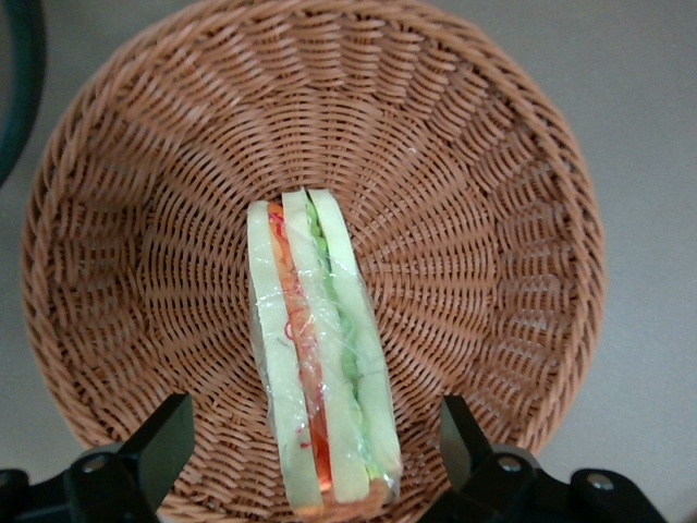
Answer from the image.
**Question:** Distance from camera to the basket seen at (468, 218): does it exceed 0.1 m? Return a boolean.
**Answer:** True

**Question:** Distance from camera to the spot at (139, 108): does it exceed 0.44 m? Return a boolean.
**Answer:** False

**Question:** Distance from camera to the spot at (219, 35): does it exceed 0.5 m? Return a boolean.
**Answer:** False

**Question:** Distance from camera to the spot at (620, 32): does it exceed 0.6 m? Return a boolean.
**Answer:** False

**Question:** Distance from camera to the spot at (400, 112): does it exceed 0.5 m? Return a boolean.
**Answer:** False

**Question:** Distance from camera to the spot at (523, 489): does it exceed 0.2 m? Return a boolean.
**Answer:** False

